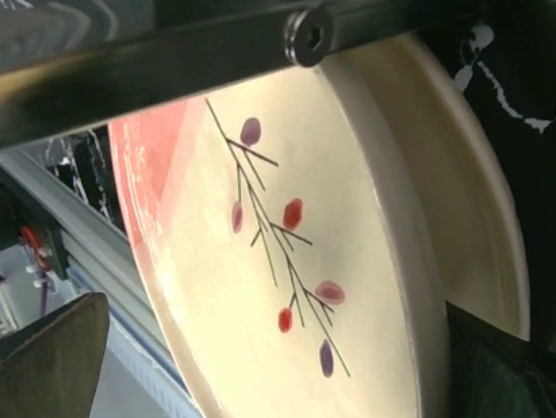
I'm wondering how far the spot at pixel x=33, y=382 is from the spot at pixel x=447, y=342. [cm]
8.2 centimetres

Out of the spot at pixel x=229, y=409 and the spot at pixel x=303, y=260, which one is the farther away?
the spot at pixel x=229, y=409

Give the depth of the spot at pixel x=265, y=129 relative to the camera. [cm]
14.0 centimetres

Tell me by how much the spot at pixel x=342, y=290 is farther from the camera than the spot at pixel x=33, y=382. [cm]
3.5 centimetres

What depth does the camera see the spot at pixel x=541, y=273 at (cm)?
13.8 centimetres

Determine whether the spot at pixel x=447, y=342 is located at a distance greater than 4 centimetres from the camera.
yes

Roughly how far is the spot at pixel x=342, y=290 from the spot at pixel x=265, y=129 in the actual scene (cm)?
4.6 centimetres

